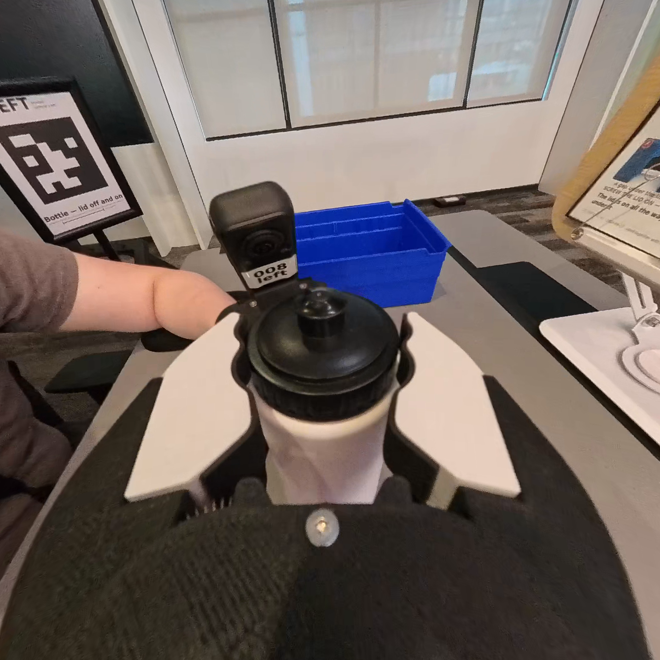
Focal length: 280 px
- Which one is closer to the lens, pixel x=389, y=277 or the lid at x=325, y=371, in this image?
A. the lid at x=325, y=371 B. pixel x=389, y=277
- A
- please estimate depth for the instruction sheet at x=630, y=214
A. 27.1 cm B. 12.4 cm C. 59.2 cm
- A
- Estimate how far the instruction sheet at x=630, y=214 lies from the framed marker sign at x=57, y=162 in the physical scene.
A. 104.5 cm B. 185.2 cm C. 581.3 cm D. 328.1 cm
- A
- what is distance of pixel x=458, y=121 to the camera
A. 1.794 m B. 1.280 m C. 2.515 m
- C
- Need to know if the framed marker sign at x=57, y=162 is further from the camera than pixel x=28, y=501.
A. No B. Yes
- B
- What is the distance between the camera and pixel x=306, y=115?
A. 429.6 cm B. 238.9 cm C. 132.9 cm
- B
